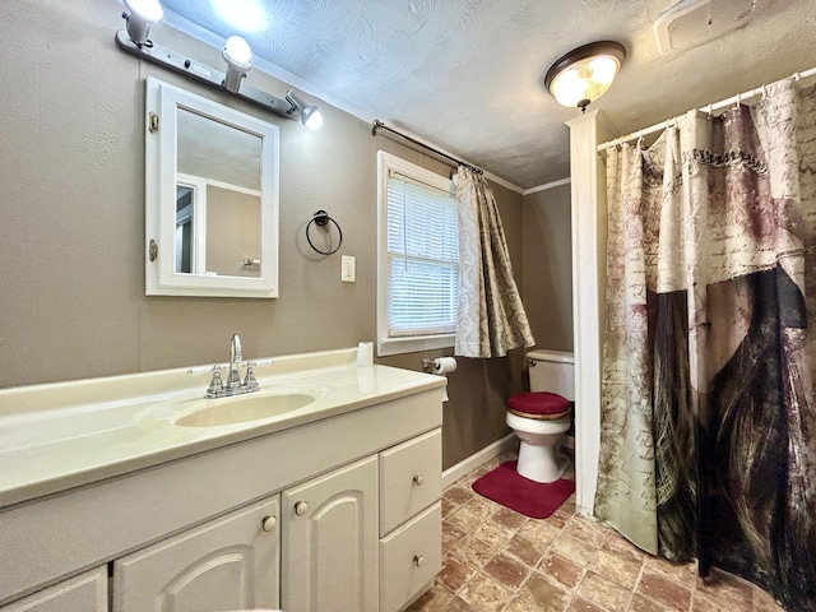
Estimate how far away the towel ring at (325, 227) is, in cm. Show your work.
Edges: (323, 209), (323, 256)
Real size ≈ 20.9 cm
Size in pixels = 256 − 209 = 47 px
Focal length ≈ 310 px
Depth = focal length × real size / size in pixels = 310 × 20.9 / 47 = 137.9 cm
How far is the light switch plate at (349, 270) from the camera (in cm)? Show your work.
Edges: (348, 255), (348, 283)
Real size ≈ 13.4 cm
Size in pixels = 283 − 255 = 28 px
Depth = focal length × real size / size in pixels = 310 × 13.4 / 28 = 148.4 cm
